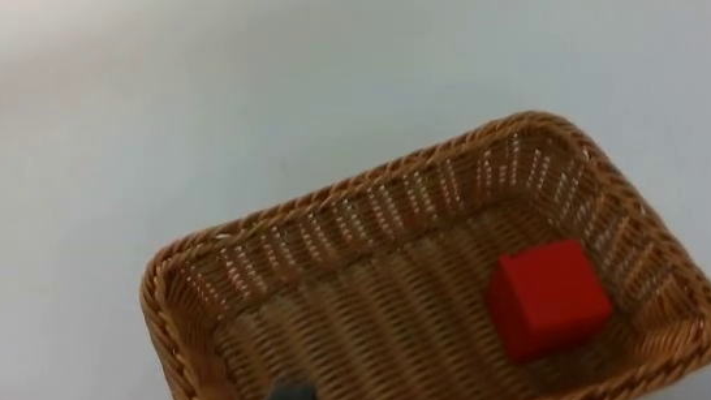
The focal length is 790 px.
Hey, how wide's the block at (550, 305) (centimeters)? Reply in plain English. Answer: From the image, the width of the block at (550, 305) is estimated at 6.7 cm.
